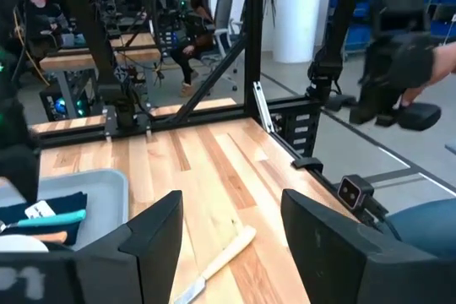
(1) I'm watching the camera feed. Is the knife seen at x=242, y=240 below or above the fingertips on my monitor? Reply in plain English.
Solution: The knife seen at x=242, y=240 appears below the fingertips in the 2D image.
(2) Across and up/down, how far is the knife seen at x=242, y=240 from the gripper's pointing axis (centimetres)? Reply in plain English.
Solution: The in-plane displacement from the gripper axis to the knife seen at x=242, y=240 amounts to 3.9 cm right and 20.6 cm down.
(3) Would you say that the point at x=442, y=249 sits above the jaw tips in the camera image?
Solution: No.
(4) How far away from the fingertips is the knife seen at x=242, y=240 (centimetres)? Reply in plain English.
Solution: The distance separating the knife seen at x=242, y=240 from the fingertips is 32.4 cm.
